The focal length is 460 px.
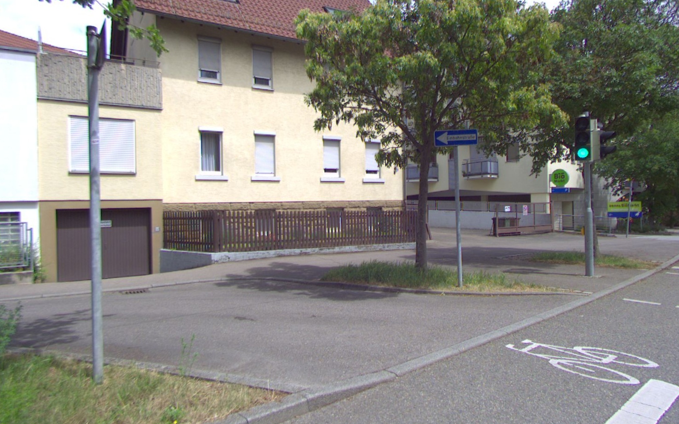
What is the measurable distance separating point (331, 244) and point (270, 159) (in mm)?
4143

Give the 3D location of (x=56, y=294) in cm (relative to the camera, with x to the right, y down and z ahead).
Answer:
(-554, 157, 908)

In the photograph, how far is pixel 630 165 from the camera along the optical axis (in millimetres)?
28233

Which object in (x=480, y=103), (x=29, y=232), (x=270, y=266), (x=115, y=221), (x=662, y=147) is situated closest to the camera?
(x=480, y=103)

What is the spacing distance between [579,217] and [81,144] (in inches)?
1238

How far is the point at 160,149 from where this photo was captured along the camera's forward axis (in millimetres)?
14263

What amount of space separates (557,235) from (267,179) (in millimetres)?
15325

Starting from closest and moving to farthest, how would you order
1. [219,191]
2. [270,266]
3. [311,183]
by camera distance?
1. [270,266]
2. [219,191]
3. [311,183]

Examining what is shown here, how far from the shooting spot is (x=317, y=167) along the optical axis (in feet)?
57.8

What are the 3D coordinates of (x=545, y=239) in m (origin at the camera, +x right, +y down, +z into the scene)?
(9.24, 1.19, 20.66)

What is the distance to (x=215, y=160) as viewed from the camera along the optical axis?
635 inches

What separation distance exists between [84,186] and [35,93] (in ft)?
8.81

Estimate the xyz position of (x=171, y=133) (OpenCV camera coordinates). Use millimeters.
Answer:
(-5442, -2456, 14897)

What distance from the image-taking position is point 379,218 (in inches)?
616

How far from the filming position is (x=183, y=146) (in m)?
15.1

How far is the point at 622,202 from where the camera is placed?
98.7 ft

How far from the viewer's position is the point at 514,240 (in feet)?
67.1

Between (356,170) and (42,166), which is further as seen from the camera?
(356,170)

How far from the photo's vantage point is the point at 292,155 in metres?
17.1

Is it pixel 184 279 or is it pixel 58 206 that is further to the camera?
pixel 58 206

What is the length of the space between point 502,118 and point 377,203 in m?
9.96

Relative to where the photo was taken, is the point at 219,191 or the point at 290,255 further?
the point at 219,191

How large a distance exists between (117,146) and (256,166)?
4.61m
